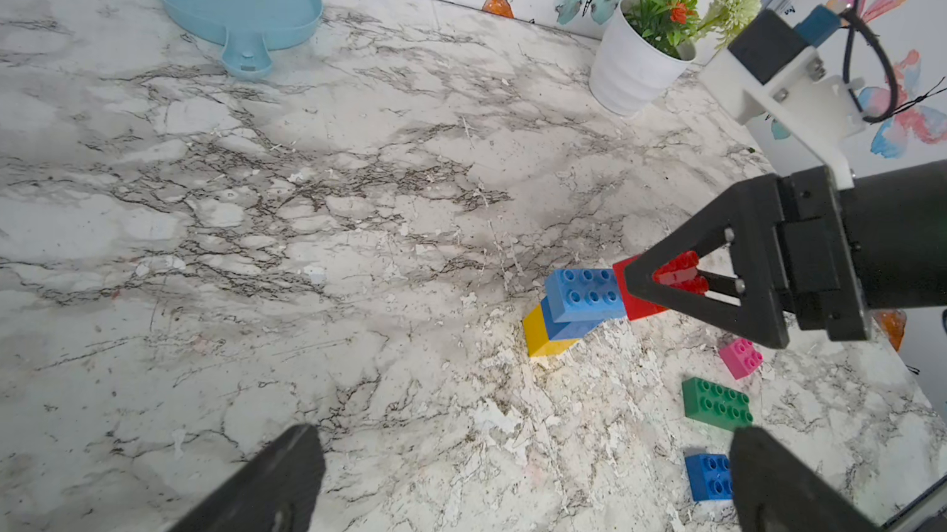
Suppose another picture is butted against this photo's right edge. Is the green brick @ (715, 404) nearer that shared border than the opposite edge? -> yes
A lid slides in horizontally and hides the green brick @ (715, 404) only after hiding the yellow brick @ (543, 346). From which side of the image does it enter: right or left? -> left
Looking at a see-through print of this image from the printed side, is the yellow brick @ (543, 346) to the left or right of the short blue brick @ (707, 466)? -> left
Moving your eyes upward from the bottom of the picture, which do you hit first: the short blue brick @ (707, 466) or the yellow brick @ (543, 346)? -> the short blue brick
